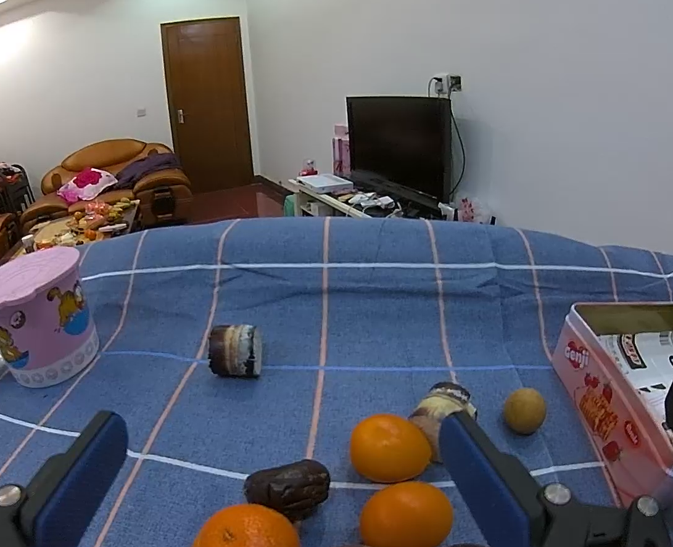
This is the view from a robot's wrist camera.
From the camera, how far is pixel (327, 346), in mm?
Relative to the camera, pixel (327, 346) sits at a depth of 269 mm.
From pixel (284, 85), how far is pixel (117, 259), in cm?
Pixel (284, 85) and pixel (117, 259) are 331.0 cm apart.
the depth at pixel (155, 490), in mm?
The range from the camera to pixel (155, 490) is 152 mm.
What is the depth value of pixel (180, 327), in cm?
Pixel (180, 327) lies at roughly 28.2 cm from the camera.
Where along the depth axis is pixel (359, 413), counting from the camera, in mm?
The estimated depth of pixel (359, 413) from the camera is 213 mm.
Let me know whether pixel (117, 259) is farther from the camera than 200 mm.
yes
